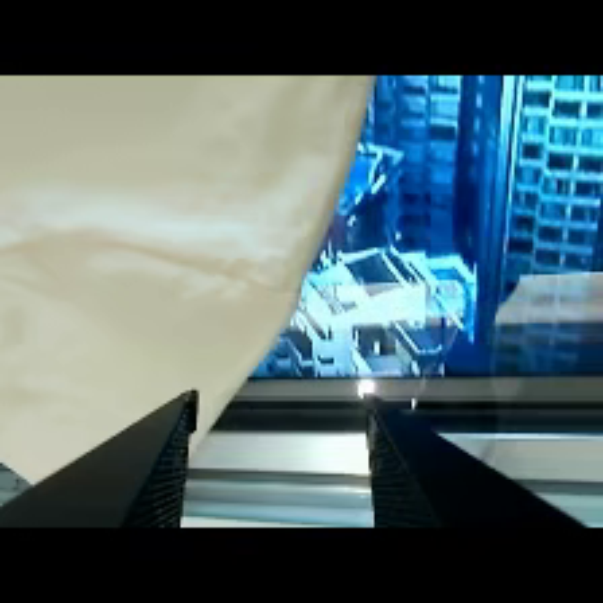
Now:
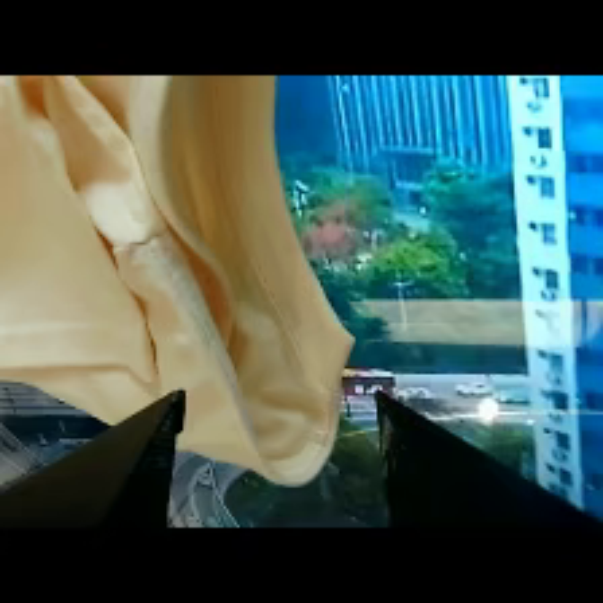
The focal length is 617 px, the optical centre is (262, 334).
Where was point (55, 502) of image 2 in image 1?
on the gripper
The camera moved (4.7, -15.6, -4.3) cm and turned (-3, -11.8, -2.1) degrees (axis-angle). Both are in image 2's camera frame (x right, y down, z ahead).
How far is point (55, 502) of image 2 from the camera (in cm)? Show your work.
Same point in image 1: it moves with the camera, so can't triangulate
Depth ≈ 10.5 cm
